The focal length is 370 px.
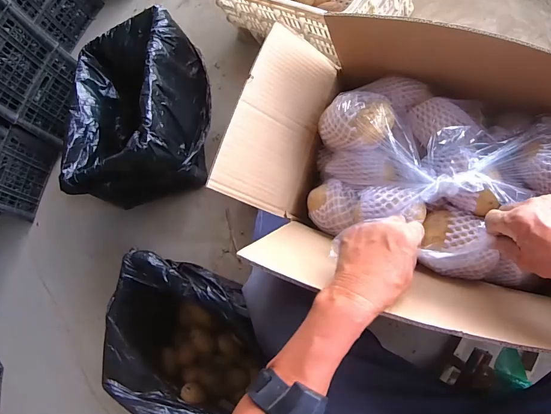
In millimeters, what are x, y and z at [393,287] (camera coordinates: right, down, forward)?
(115, 84, 356)

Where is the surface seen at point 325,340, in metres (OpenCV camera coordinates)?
(0.041, 0.125, 0.330)

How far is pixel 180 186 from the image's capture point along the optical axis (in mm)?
1023

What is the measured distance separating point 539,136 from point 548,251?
201mm

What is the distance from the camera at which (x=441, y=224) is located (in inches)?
17.40

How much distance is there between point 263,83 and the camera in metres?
0.512

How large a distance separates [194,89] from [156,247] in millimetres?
461

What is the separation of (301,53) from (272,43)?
0.182 ft

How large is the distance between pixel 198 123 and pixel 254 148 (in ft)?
1.799

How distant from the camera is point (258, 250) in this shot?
0.462 metres

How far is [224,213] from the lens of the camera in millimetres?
986

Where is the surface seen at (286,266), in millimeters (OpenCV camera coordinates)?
(12, 70, 435)

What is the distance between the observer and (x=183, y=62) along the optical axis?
0.955 metres

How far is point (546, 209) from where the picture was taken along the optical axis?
30.5 centimetres

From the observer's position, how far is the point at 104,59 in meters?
0.969

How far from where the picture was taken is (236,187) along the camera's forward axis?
1.658 feet
